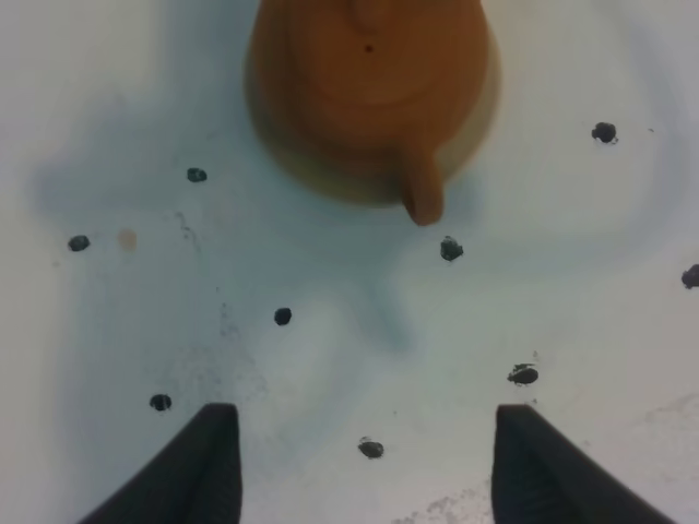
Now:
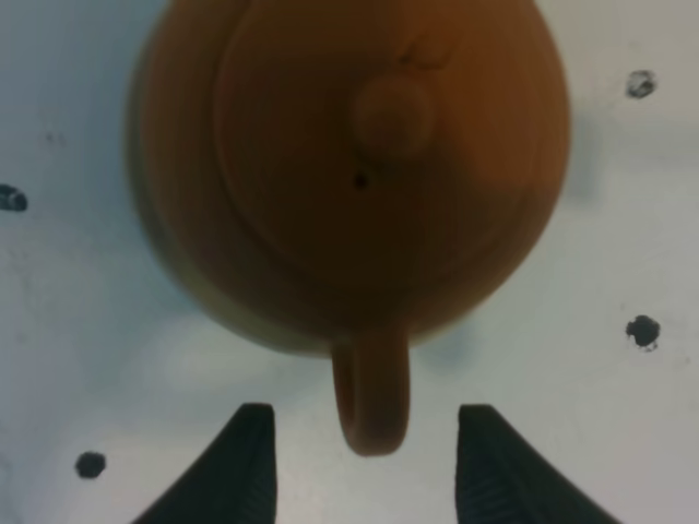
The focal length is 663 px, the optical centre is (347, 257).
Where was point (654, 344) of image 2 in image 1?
[615, 138]
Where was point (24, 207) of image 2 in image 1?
[205, 178]
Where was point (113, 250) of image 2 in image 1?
[258, 186]
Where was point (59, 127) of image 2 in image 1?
[211, 128]
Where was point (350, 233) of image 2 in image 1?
[367, 79]
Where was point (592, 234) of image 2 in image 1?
[546, 83]
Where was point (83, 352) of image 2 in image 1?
[259, 249]
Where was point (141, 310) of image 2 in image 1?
[284, 216]
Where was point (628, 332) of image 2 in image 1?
[594, 136]
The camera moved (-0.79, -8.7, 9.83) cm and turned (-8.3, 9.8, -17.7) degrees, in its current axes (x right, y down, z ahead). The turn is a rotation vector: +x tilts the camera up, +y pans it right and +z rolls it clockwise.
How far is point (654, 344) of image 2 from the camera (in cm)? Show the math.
Match in image 1: (615, 138)
Lens distortion: small
Corrected for the turn = (615, 138) rotated by (8.3, -9.8, 17.7) degrees = (534, 116)
Shift in y = 116 − 344 = -228 px
Pixels from centre = 116 − 257 = -141 px
Depth = (focal length × move down − pixels from centre × move ahead) ÷ shift = (663 × (-8.7) − (-141) × 9.83) ÷ (-228) = (-5768.1 − (-1386.03)) ÷ (-228) = -4382.07 ÷ (-228) = 19.2 cm
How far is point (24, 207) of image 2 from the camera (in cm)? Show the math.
Match in image 1: (205, 178)
Lens distortion: small
Corrected for the turn = (205, 178) rotated by (8.3, -9.8, 17.7) degrees = (125, 11)
Shift in y = 11 − 207 = -196 px
Pixels from centre = 11 − 257 = -246 px
Depth = (focal length × move down − pixels from centre × move ahead) ÷ shift = (663 × (-8.7) − (-246) × 9.83) ÷ (-196) = (-5768.1 − (-2418.18)) ÷ (-196) = -3349.92 ÷ (-196) = 17.1 cm
